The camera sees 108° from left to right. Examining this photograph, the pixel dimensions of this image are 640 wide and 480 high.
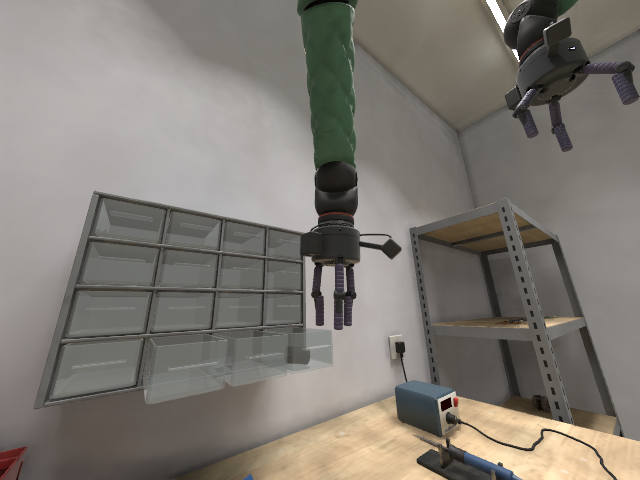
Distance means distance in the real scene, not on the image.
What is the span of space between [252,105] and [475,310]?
5.327 ft

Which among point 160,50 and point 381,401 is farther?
point 381,401

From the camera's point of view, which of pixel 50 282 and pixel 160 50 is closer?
pixel 50 282

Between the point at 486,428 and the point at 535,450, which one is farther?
the point at 486,428

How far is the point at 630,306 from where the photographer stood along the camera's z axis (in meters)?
1.231

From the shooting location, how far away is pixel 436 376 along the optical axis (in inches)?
39.50

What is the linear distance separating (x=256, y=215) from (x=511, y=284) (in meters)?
1.828

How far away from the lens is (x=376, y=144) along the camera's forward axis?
1.233 meters

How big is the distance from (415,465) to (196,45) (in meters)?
1.237

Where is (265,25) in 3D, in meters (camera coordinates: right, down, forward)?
(-0.219, -0.863, 0.946)

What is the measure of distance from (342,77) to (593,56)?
2243mm

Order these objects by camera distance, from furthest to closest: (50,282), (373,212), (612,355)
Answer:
(612,355), (373,212), (50,282)

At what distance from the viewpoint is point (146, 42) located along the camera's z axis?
0.642 meters

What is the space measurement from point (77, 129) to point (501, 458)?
1137mm

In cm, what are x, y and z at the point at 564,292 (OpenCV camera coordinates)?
(148.6, 31.9, 143.0)

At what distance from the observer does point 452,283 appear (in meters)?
1.358

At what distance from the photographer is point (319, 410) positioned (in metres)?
0.679

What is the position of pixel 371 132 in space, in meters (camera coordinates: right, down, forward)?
(0.270, -0.563, 1.233)

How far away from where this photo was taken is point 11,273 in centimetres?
40.5

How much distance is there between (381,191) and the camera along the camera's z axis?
3.780ft

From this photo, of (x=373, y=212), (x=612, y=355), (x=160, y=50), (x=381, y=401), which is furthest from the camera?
(x=612, y=355)

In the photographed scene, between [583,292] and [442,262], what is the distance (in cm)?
85.0

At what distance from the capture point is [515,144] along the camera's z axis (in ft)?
5.726
